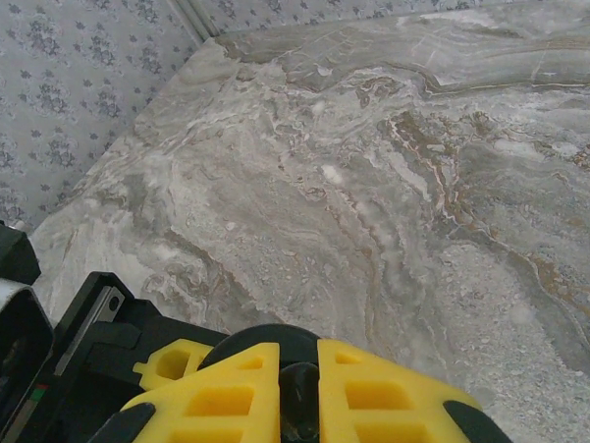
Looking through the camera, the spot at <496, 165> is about two hundred ninety-nine millimetres away.
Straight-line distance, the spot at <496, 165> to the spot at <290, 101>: two hundred sixty-four millimetres.
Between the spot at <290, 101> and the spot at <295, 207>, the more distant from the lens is the spot at <290, 101>.
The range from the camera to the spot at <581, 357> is two hundred nine millimetres.
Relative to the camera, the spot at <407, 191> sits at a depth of three hundred twenty-one millimetres.
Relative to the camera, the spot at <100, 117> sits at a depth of six hundred fifty-nine millimetres.
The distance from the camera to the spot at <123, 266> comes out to four hundred thirty millimetres.
